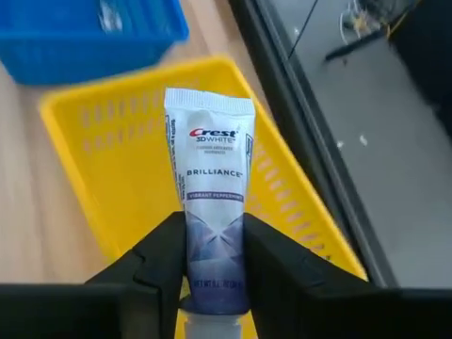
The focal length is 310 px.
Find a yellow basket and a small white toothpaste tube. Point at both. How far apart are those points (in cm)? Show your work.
Yellow basket: pixel (103, 116), depth ≈ 16.6 cm
Small white toothpaste tube: pixel (210, 118), depth ≈ 10.6 cm
Gap across the image ≈ 5.4 cm
Depth gap = 16.6 - 10.6 = 6.0 cm
Straight-line distance = √(gap across the image² + depth gap²) = √(5.4² + 6.0²) = 8.1 cm
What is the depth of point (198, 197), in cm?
9.4
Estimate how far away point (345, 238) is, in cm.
21.8
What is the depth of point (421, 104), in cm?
179.8
